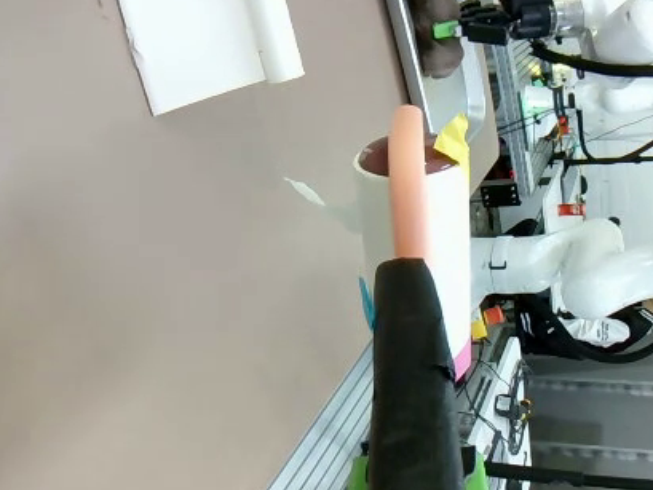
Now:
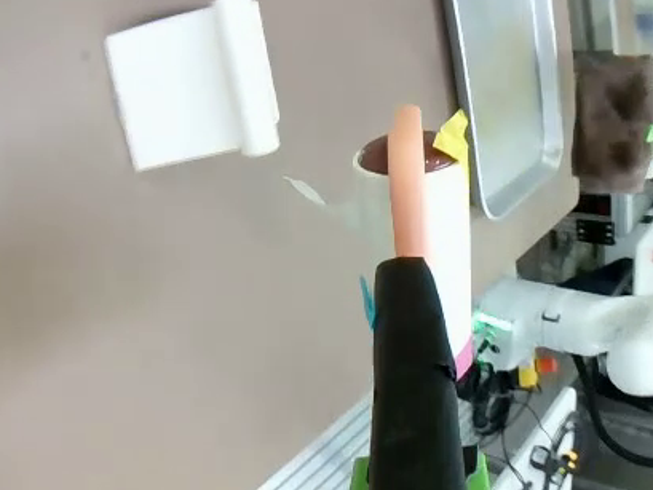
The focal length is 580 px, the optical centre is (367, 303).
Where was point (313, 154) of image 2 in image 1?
[296, 105]
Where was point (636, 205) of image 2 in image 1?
[534, 164]
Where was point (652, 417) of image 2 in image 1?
[577, 367]
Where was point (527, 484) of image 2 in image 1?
[498, 431]
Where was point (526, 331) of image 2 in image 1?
[475, 282]
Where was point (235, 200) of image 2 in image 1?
[239, 149]
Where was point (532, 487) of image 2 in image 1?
[502, 434]
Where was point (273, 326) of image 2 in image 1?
[284, 277]
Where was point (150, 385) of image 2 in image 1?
[186, 345]
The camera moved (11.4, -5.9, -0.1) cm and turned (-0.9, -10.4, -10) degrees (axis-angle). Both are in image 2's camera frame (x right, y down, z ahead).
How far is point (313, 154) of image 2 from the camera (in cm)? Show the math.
Match in image 1: (296, 105)
Lens distortion: too large to triangulate
Depth ≈ 53.4 cm
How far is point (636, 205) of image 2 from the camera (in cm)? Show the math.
Match in image 1: (534, 164)
Lens distortion: too large to triangulate
Depth ≈ 198.1 cm
